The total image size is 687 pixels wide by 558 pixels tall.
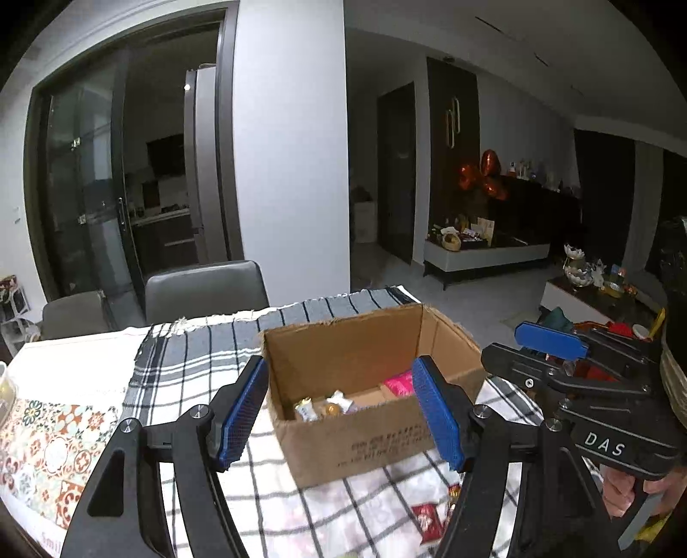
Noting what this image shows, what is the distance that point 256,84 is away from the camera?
95.4 centimetres

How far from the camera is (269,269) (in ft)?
4.617

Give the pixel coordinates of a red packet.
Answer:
(427,521)

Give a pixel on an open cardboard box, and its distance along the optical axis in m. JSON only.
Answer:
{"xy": [343, 450], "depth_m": 0.227}

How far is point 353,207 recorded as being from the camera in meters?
3.403

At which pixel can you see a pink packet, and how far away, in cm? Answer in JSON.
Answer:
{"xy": [399, 383], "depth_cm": 38.2}

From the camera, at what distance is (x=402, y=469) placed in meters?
0.276

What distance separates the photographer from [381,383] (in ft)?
1.319

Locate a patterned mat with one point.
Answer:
(51, 447)

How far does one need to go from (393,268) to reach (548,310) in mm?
1698

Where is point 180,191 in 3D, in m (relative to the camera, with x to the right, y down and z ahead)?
(-2.134, -1.341, 2.876)

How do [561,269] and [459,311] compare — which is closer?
[459,311]

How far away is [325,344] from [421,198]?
99.71 inches

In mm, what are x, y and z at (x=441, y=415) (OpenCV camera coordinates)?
(34, 41, 77)

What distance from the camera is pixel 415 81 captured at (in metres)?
1.975

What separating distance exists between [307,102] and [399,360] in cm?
128.5

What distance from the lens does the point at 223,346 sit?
0.520 meters

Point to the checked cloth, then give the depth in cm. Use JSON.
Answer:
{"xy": [193, 365], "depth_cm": 45.9}

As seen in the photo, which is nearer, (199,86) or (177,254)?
(199,86)

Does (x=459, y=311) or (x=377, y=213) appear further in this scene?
(x=377, y=213)

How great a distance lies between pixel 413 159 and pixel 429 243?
3.073 ft

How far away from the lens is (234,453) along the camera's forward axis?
0.066m
